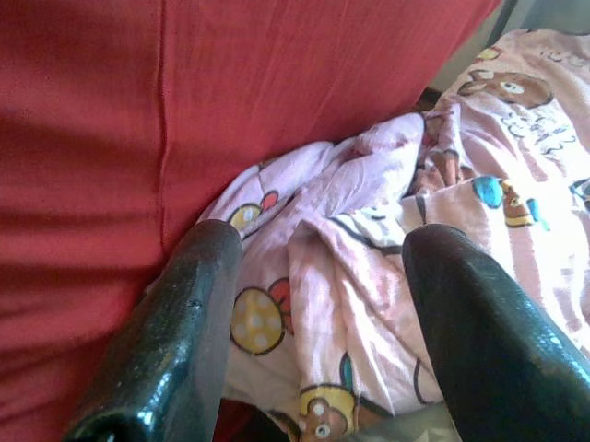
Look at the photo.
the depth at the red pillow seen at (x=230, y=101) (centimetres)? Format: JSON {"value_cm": 31.0}
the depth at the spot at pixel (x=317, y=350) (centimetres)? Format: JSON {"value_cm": 35.6}
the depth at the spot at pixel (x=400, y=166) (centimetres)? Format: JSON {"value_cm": 52.1}
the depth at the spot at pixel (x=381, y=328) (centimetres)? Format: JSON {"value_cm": 37.1}
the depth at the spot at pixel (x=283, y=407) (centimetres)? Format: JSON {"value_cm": 38.5}
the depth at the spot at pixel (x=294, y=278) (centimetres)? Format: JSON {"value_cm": 39.1}
